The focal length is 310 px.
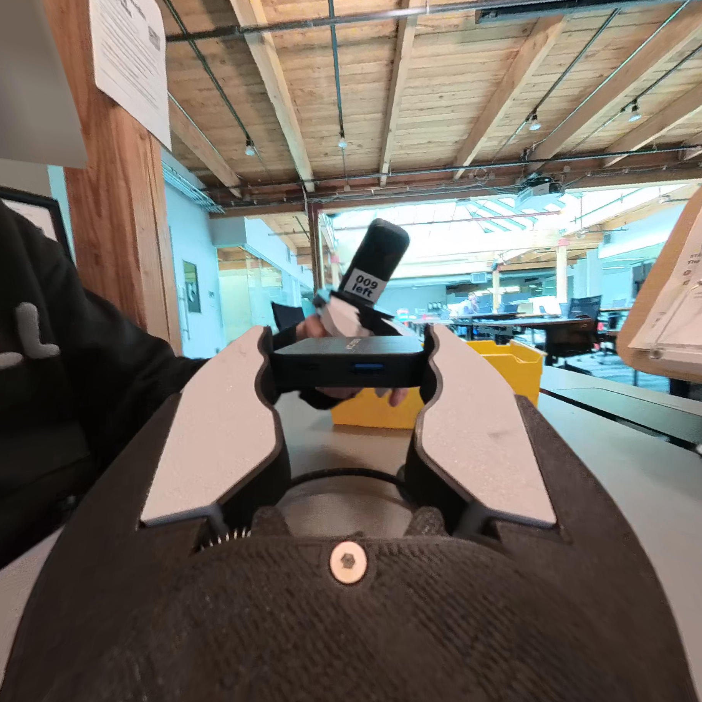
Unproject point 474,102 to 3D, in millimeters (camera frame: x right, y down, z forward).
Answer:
(1496, -3007, 3705)

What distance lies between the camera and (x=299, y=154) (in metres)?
4.069

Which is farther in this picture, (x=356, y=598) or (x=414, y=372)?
(x=414, y=372)

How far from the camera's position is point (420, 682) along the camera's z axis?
0.040m

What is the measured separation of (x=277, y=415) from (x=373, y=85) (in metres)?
4.347

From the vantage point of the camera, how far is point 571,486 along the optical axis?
6.6 cm

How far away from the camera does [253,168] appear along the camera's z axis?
4762 mm

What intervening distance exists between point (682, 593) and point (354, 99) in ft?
14.758

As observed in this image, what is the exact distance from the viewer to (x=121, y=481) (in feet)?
0.216

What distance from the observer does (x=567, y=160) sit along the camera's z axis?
450.6 cm

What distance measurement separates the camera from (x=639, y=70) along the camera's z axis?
10.215 ft

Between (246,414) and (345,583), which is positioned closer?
(345,583)

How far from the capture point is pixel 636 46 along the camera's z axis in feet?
10.109

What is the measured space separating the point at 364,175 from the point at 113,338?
5.122 metres

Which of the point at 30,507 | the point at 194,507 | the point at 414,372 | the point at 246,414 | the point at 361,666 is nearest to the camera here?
the point at 361,666

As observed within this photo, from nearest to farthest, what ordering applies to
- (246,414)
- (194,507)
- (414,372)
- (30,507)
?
(194,507) → (246,414) → (414,372) → (30,507)

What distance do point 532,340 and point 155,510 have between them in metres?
5.119

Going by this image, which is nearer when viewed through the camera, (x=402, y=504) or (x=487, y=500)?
(x=487, y=500)

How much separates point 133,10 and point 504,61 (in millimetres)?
3751

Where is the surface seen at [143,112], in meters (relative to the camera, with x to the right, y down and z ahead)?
(-0.591, -0.680, 0.865)

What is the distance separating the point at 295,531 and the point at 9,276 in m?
0.339

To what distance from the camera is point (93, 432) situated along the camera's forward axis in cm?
33.9

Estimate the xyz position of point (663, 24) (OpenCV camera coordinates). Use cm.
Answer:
(286.5, -300.6, 282.1)
